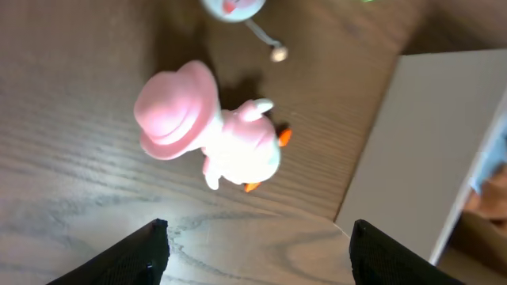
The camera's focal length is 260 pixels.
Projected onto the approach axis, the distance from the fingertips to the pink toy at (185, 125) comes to 0.069 m.
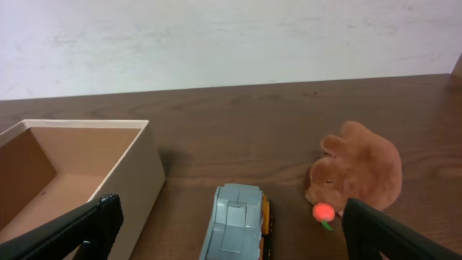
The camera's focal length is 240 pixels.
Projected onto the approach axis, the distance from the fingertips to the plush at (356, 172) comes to 0.134 m.
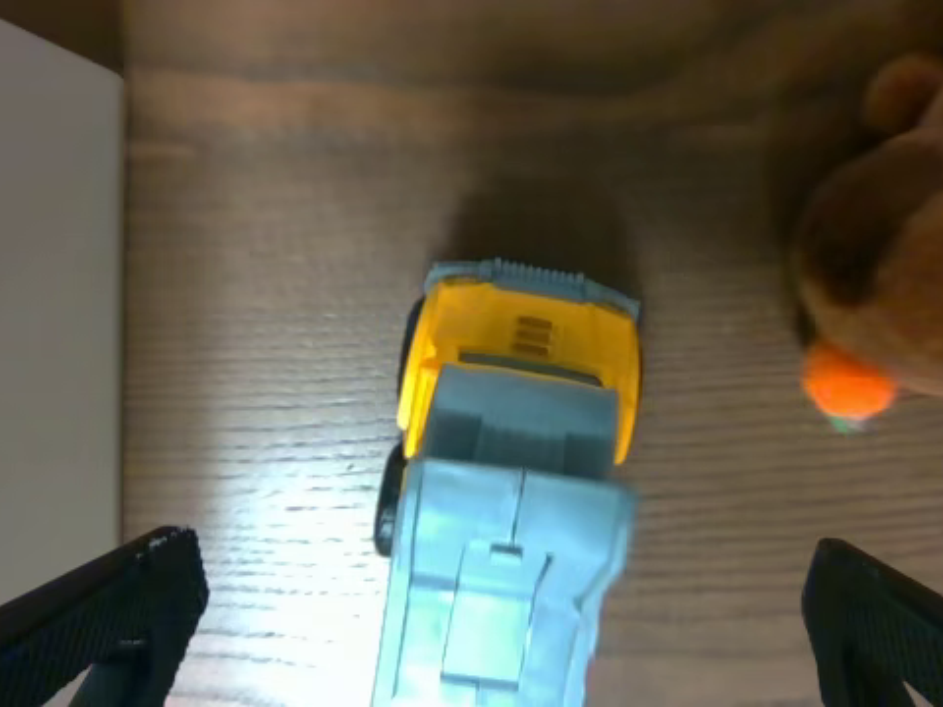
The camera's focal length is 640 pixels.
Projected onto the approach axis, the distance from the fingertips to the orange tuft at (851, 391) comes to 0.073 m.
